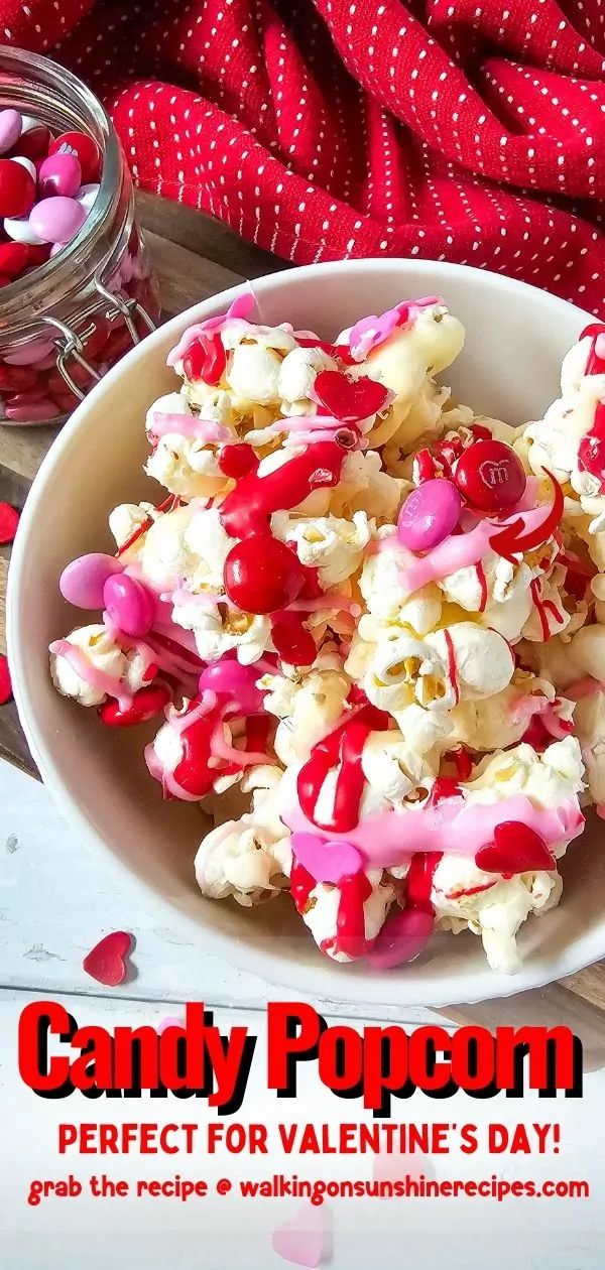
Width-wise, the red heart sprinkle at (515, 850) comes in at 1.2cm.
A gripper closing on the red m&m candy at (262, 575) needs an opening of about 1.3cm.
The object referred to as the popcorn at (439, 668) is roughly 2.5cm long.
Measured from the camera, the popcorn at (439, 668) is 25.2cm away.
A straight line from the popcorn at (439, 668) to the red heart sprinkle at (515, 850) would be 3.4cm long.
